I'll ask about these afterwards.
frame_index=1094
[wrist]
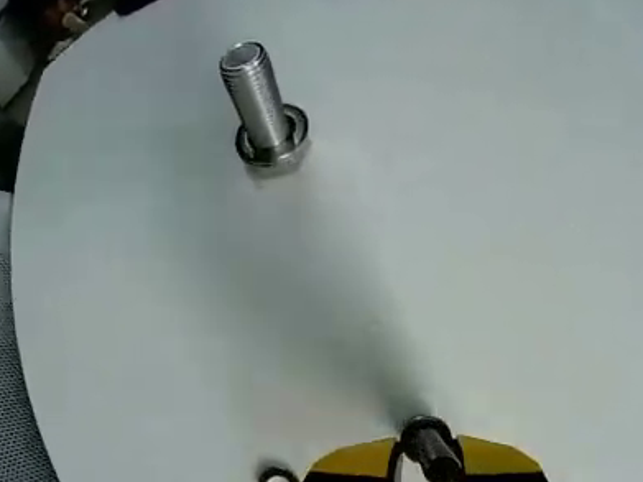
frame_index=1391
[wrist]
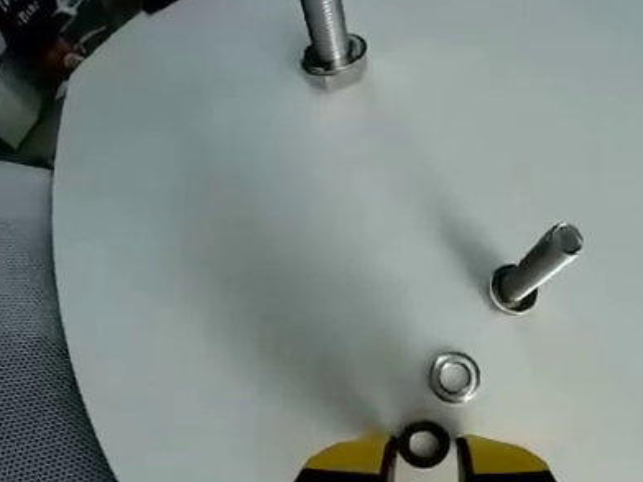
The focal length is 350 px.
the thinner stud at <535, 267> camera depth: 8.1 centimeters
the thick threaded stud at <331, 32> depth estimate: 14.5 centimeters
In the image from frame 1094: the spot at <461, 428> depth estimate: 11.4 centimeters
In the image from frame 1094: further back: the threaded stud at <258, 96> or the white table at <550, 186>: The white table
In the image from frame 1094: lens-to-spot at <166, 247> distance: 16.2 centimeters
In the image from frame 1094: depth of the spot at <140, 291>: 15.6 centimeters
